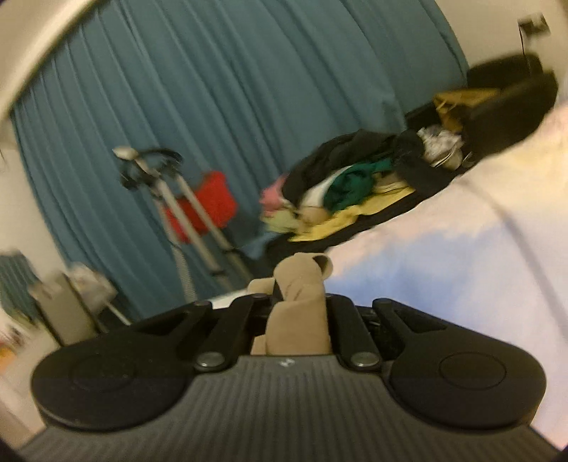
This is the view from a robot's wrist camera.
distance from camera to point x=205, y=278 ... 155 centimetres
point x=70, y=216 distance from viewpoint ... 142 centimetres
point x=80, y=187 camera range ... 138 centimetres
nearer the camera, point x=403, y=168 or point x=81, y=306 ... Point x=403, y=168
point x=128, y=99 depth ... 125 centimetres
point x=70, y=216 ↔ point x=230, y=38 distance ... 159 centimetres
